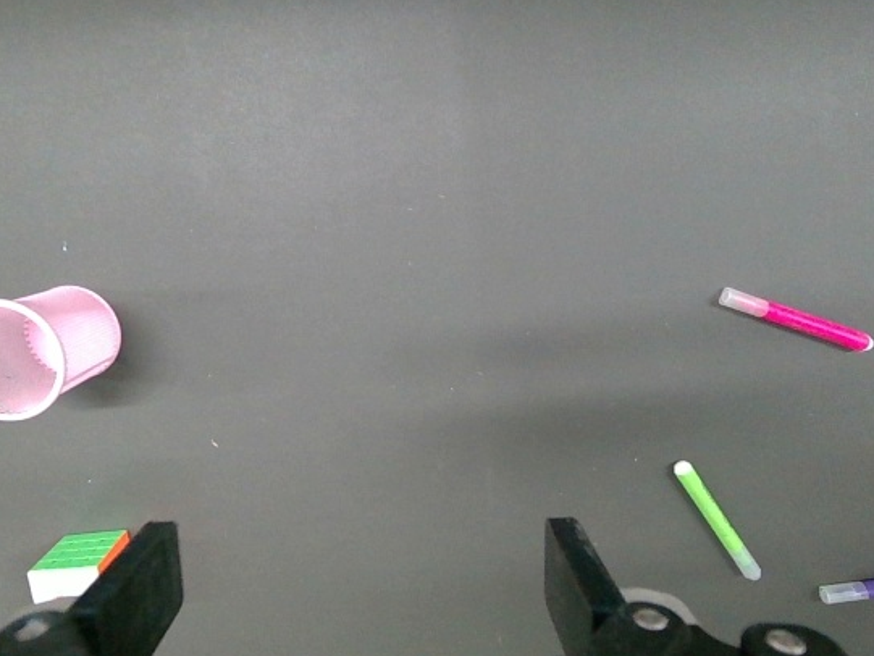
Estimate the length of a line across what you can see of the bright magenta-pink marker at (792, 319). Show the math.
Physical span ≈ 13.3 cm
Endpoints: (720, 295), (870, 345)
Span in the image = √((870 − 720)² + (345 − 295)²) = 158 px
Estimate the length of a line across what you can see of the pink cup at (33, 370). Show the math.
Physical span ≈ 8.4 cm
Endpoints: (21, 298), (41, 411)
Span in the image = √((41 − 21)² + (411 − 298)²) = 115 px
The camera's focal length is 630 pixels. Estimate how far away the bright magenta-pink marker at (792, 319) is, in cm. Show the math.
Distance from the camera = focal length × physical span ÷ span in the image = 630 × 13.3 ÷ 158 = 53.0 cm
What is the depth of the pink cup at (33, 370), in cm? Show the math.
Distance from the camera = focal length × physical span ÷ span in the image = 630 × 8.4 ÷ 115 = 46.0 cm
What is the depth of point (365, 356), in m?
0.537
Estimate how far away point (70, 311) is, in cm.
48.1
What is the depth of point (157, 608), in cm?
13.7
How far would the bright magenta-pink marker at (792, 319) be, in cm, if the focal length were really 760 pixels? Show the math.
Distance from the camera = focal length × physical span ÷ span in the image = 760 × 13.3 ÷ 158 = 64.0 cm
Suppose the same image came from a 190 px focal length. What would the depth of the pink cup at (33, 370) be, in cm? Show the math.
Distance from the camera = focal length × physical span ÷ span in the image = 190 × 8.4 ÷ 115 = 13.9 cm
